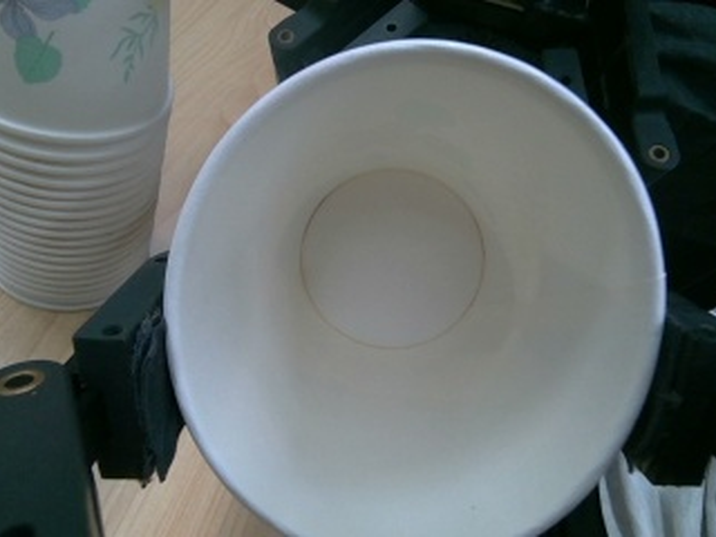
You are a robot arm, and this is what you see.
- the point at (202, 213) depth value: 7.3 cm
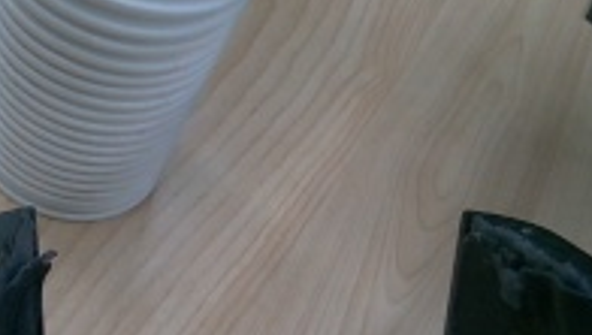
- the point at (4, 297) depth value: 7.8 cm
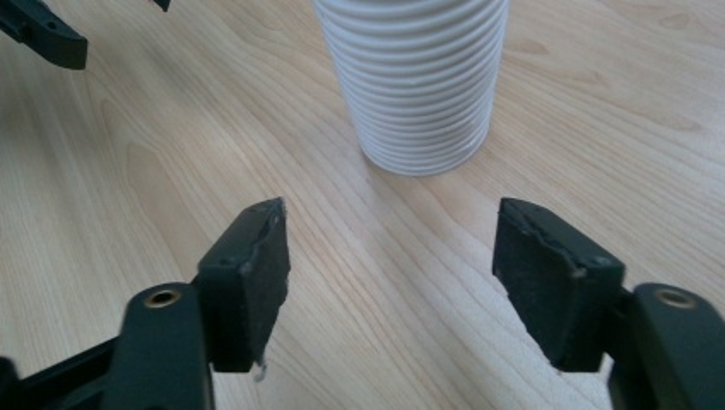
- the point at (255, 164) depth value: 21.7 cm
